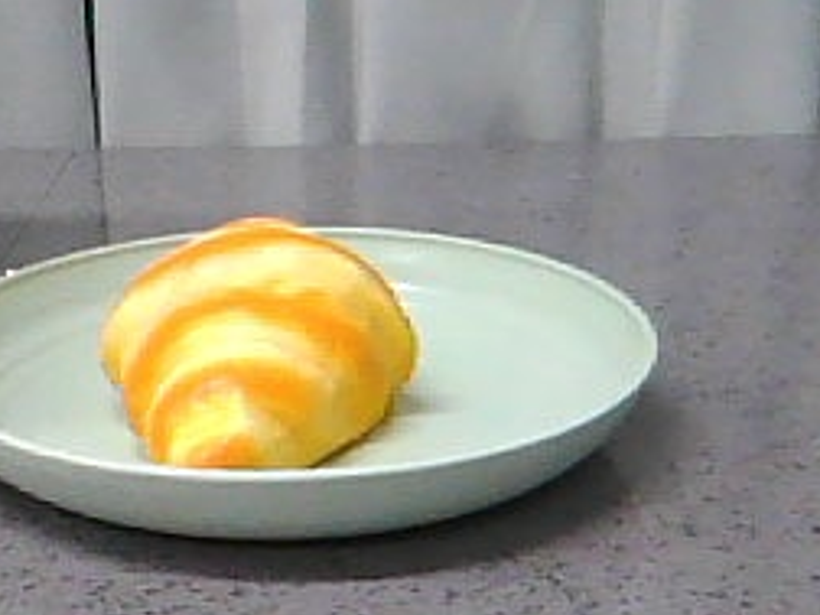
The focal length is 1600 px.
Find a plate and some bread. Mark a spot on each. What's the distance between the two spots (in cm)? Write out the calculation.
Plate: pixel (535, 356), depth ≈ 46.0 cm
Bread: pixel (261, 346), depth ≈ 38.9 cm
Difference in the image plane ≈ 7.8 cm
Depth difference = 46.0 − 38.9 = 7.1 cm
Straight-line distance = √(difference in the image plane² + depth difference²) = √(7.8² + 7.1²) = 10.5 cm
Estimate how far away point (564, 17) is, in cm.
73.6
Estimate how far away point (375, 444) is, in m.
0.413
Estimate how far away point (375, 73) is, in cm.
74.7
